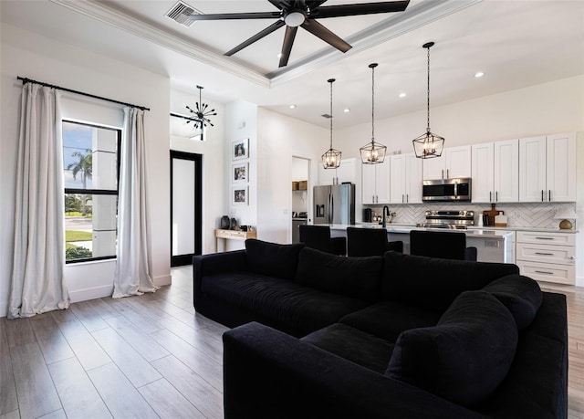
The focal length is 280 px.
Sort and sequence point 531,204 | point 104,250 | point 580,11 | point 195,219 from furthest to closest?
point 195,219 → point 531,204 → point 104,250 → point 580,11

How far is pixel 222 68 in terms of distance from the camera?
13.9ft

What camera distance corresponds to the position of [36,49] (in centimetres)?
342

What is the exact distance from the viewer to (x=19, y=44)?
3.32m

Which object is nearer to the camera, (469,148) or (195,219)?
(469,148)

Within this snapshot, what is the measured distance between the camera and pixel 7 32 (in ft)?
10.7

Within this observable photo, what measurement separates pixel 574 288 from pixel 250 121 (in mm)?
6182

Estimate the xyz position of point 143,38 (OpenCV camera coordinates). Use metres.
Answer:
(-1.82, -2.09, 3.46)

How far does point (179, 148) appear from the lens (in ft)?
19.3

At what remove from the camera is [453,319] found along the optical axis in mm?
1022

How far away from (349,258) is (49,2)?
13.0 feet

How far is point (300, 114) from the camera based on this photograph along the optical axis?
636cm

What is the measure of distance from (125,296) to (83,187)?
1.61 meters

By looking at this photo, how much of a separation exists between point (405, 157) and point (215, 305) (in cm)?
494

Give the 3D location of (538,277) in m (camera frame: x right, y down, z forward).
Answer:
(3.92, 1.09, 4.48)

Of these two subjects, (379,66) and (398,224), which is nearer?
(379,66)

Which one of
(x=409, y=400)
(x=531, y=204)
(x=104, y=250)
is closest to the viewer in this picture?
(x=409, y=400)

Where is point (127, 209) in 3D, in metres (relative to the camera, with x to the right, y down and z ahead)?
(-2.39, 0.00, 4.09)

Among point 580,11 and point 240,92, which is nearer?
point 580,11

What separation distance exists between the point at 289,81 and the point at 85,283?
4.24 meters

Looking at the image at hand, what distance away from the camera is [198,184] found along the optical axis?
634 cm

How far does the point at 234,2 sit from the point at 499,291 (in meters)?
3.62

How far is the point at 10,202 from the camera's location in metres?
3.23
